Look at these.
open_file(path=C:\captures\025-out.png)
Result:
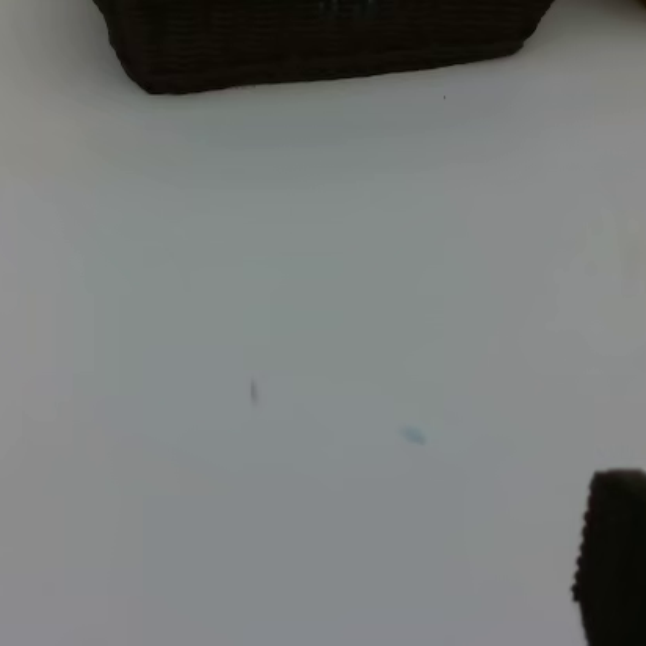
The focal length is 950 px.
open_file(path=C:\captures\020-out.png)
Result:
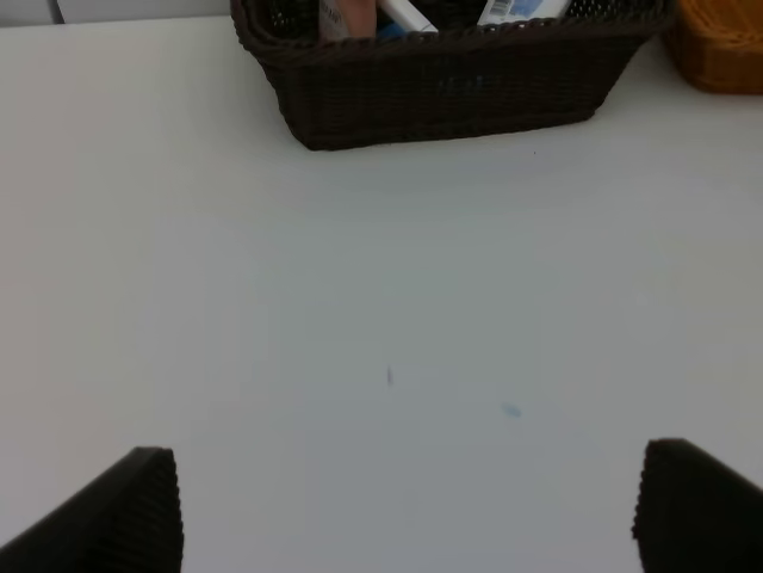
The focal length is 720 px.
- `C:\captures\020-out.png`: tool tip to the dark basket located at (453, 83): 38 centimetres.
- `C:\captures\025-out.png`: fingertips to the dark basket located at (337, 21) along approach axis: 38 centimetres.
